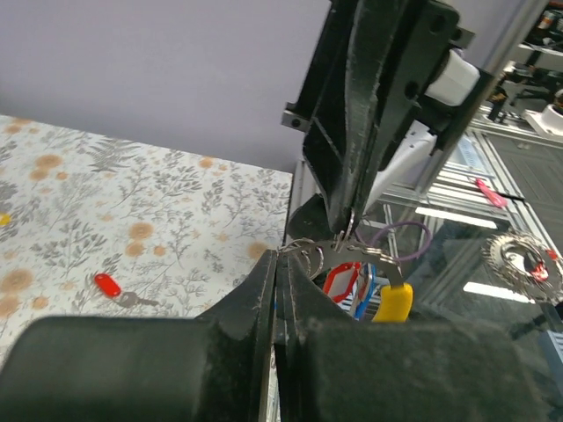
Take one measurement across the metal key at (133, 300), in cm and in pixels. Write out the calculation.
Actual size ≈ 5.0 cm
Edges: (114, 300), (150, 300)
Apparent size = 150 − 114 = 36 px
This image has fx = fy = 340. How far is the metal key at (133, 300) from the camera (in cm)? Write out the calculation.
Distance = focal length × actual size ÷ apparent size = 340 × 5.0 ÷ 36 = 47.2 cm
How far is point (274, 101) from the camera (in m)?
0.714
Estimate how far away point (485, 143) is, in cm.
105.8
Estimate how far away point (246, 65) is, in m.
0.670
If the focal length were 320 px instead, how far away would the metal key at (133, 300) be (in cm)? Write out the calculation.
Distance = focal length × actual size ÷ apparent size = 320 × 5.0 ÷ 36 = 44.4 cm
